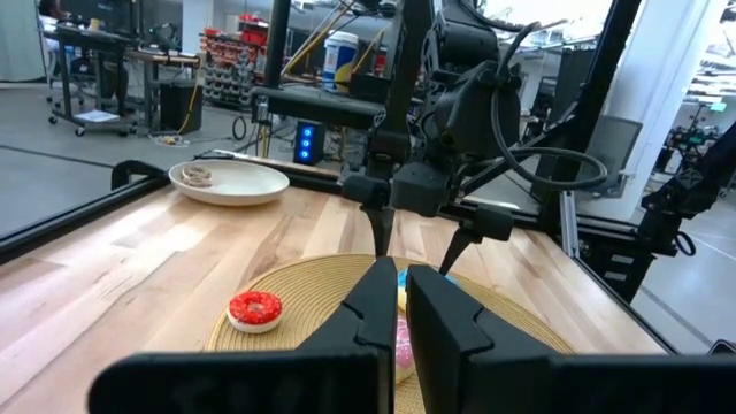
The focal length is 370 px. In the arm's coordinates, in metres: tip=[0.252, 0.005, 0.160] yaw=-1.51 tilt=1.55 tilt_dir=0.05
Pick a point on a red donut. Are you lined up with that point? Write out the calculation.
Red donut: pixel (254, 309)
Going straight down, the gripper lands: below the picture
Gap right in the picture ≈ -0.087 m
Gap up in the picture ≈ 0.182 m
Picture right, in the arm's axes = (cos(yaw), sin(yaw)) = (cos(-1.51), sin(-1.51)) = (0.061, -0.998)
Picture up, in the arm's axes = (-sin(yaw), cos(yaw)) = (0.998, 0.061)
Move = gap right · picture right + gap up · picture up = -0.087 · (0.061, -0.998) + 0.182 · (0.998, 0.061) = (0.176, 0.098) m
Goal = tip + move = (0.252, 0.005) + (0.176, 0.098) = (0.428, 0.103) m
Distance to move = √(0.176² + 0.098²) = 0.201 m
Lined up (within 0.02 m)? 0.201 ≥ 0.02, so no
